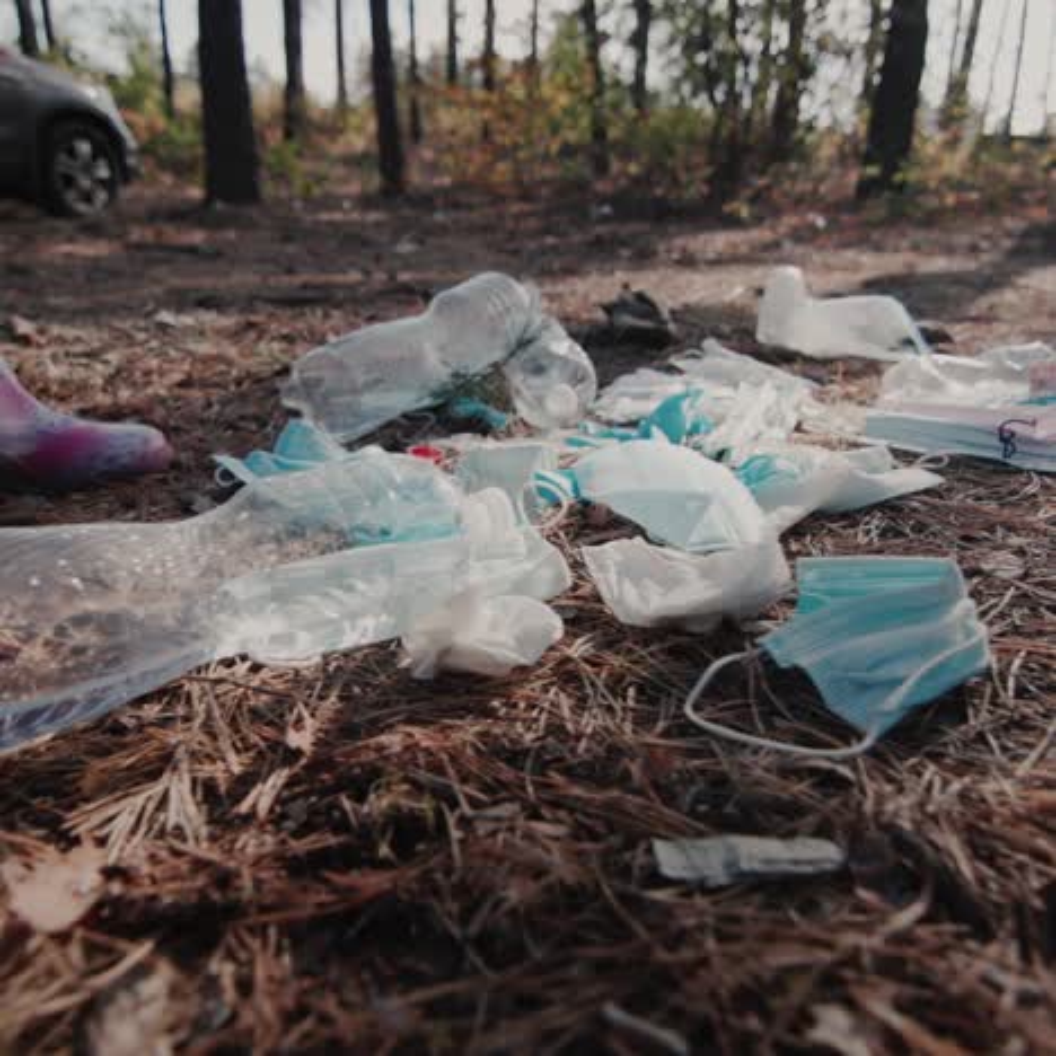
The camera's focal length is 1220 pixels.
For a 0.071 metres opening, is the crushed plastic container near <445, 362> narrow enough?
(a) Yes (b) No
b
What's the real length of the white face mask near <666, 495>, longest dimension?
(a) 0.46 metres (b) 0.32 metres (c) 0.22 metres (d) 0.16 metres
d
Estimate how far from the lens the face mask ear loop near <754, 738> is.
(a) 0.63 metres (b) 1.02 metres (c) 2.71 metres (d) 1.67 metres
a
